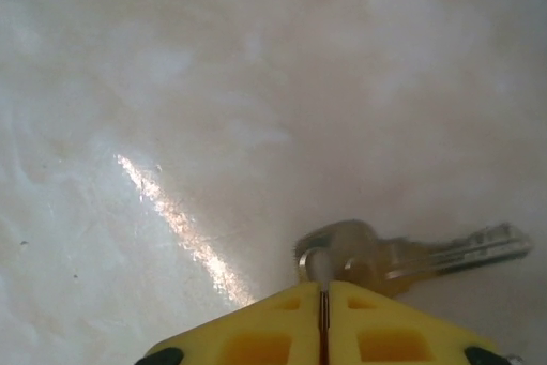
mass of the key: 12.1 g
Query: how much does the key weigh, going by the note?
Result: the key weighs 12.1 g.
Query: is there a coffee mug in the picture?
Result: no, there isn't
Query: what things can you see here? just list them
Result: a metal key, yellow gripper fingers, a pale marbled surface
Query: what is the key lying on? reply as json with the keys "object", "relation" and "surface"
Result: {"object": "key", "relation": "on", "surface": "pale marbled surface"}
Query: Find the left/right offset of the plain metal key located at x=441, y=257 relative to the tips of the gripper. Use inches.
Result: Right: 1.0 inches
